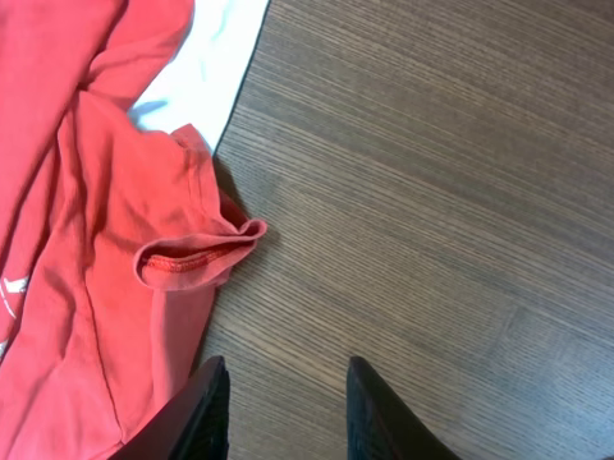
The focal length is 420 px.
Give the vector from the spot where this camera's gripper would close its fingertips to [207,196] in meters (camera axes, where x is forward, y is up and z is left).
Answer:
(0.116, 0.051, 0.046)

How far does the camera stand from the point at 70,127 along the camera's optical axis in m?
0.220

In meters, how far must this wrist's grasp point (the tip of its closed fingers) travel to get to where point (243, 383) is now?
0.166

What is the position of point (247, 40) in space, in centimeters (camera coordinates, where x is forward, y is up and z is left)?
(25.2, 11.6, 3.7)

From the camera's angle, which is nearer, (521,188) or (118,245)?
(118,245)

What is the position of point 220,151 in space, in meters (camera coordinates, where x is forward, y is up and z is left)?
(0.252, 0.048, 0.053)

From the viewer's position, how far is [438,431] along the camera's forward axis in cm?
25.0

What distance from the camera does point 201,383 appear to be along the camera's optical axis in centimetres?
7.7

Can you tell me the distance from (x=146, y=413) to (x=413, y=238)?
188mm

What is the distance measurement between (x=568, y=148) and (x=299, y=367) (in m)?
0.212

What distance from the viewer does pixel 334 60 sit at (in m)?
0.257

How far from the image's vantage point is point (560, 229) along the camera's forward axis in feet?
0.847

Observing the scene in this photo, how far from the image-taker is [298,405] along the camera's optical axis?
247mm

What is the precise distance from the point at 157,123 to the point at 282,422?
19.4 cm

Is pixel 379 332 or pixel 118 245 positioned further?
pixel 379 332

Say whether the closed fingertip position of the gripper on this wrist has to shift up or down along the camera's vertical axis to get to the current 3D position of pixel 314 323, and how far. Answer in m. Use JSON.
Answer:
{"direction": "down", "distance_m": 0.022}

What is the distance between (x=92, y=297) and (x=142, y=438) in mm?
198

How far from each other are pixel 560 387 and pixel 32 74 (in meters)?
0.356

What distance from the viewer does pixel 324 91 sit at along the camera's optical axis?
256 millimetres

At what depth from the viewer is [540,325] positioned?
25.5 cm

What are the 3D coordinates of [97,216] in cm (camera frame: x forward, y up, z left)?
(22.4, 0.7, 11.6)

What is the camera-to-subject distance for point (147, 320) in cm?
23.6

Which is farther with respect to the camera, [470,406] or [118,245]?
[470,406]

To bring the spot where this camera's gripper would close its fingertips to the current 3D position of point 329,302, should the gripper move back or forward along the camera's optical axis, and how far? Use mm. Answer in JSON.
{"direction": "forward", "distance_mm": 156}

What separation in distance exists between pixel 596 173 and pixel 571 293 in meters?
0.076
